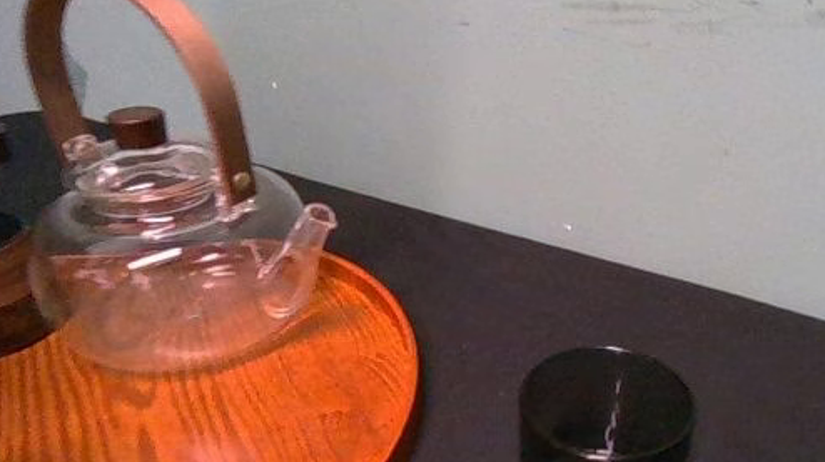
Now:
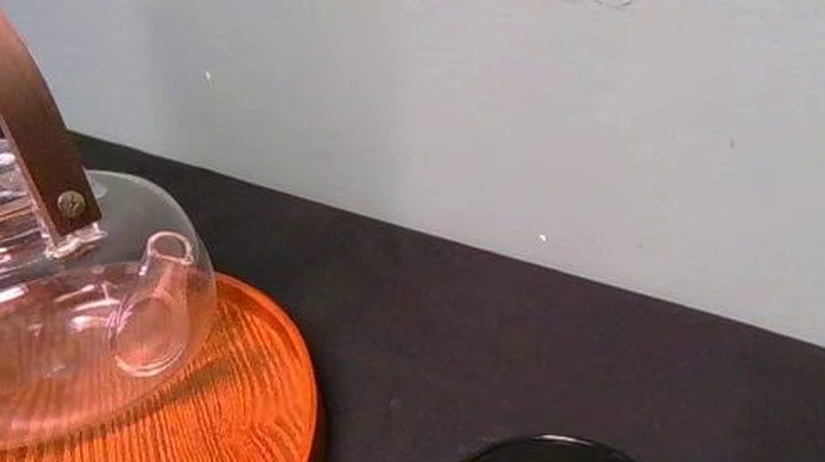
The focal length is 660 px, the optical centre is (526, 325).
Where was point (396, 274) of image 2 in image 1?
[448, 253]
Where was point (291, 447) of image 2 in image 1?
[395, 371]
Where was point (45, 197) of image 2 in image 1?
[228, 175]
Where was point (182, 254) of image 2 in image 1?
[328, 220]
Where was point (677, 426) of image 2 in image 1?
[684, 363]
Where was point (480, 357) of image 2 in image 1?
[527, 315]
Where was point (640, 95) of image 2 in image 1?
[655, 113]
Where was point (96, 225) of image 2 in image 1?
[250, 200]
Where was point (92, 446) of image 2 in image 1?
[236, 371]
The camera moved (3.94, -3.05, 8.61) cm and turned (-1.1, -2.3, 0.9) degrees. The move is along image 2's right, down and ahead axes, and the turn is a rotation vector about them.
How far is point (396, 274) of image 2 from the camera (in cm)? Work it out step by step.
In image 1: (448, 253)
Lens distortion: small
With the camera's turn undone = (448, 253) rotated by (1.1, 2.3, -0.9) degrees = (473, 241)
Parallax in x = 473 - 396 = 77 px
Pixels from centre = 473 - 526 = -53 px
Depth = (focal length * move right - pixels from centre * move ahead) / parallax = (660 * 3.94 - (-53) * 8.61) / 77 = (2600.4 - (-456.33)) / 77 = 3056.73 / 77 = 39.7 cm
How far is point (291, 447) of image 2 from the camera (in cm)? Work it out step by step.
In image 1: (395, 371)
Lens distortion: small
With the camera's turn undone = (395, 371) rotated by (1.1, 2.3, -0.9) degrees = (423, 360)
Parallax in x = 423 - 291 = 132 px
Pixels from centre = 423 - 526 = -103 px
Depth = (focal length * move right - pixels from centre * move ahead) / parallax = (660 * 3.94 - (-103) * 8.61) / 132 = (2600.4 - (-886.83)) / 132 = 3487.23 / 132 = 26.4 cm
